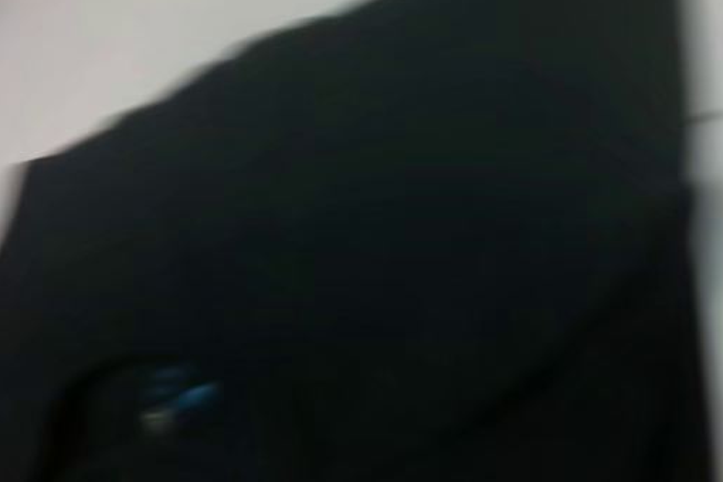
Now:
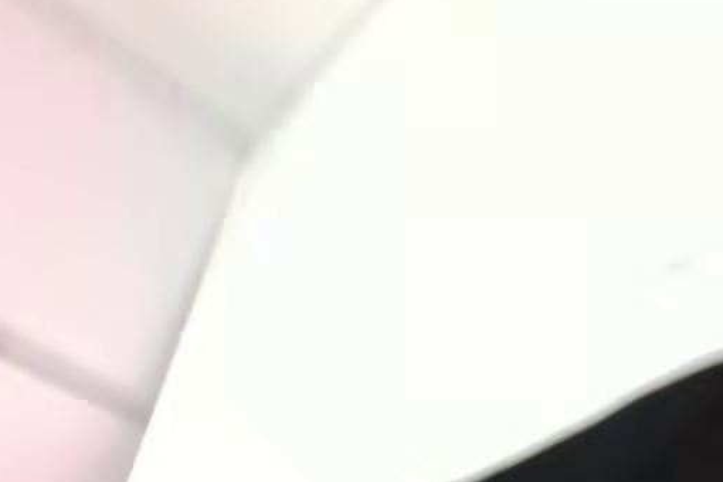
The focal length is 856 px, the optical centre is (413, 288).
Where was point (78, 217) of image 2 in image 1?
out of view
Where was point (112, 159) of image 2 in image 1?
out of view
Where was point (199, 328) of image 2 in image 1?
out of view
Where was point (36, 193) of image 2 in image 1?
out of view
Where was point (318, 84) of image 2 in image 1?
out of view
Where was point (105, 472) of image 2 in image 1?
out of view
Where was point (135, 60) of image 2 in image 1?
out of view
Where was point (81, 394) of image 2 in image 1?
out of view
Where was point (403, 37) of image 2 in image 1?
out of view
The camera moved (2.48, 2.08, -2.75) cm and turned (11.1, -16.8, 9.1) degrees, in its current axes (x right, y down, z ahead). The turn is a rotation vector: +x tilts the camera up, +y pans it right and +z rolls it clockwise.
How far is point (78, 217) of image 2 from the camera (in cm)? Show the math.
Match in image 1: out of view, so can't triangulate
Depth by eye ~ 105.8 cm
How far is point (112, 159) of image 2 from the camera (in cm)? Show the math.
Match in image 1: out of view, so can't triangulate
Depth by eye ~ 110.8 cm
